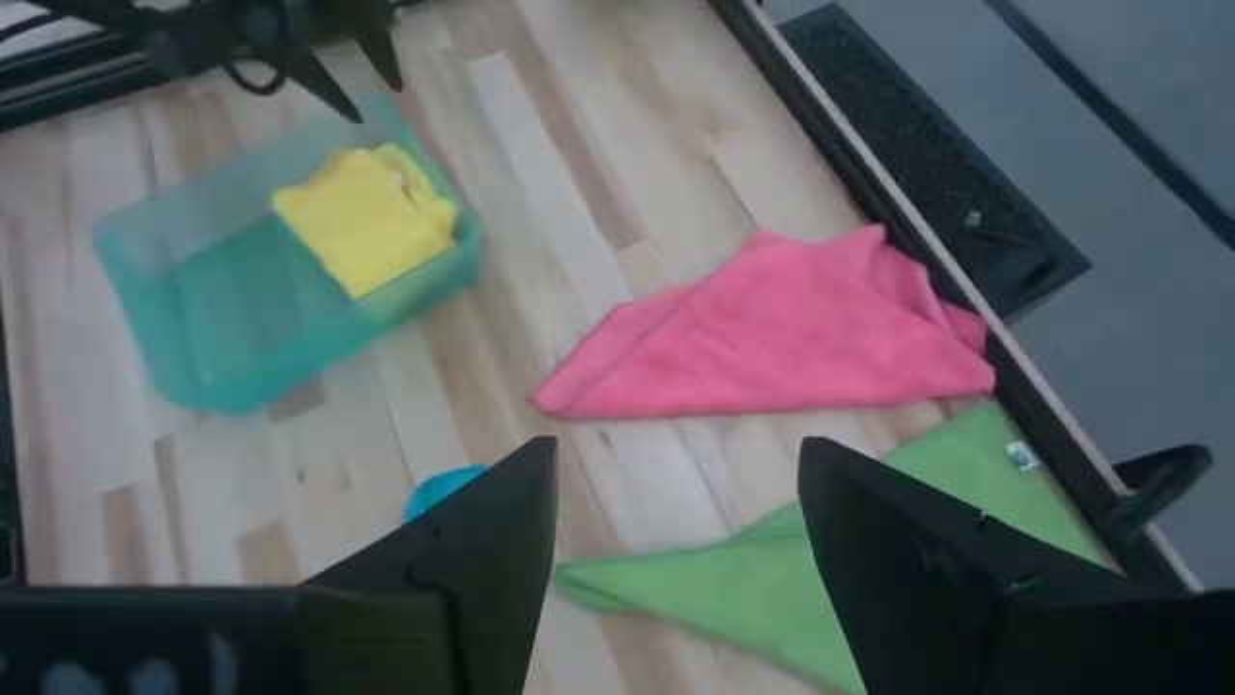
Query: with the pink towel at [817, 327] as reference, is the green towel at [736, 589] up or down in the image
Result: down
Query: Without touching the camera, which way should the pink towel at [817, 327] be moved sideways so that it's centred horizontally in the frame?
Result: left
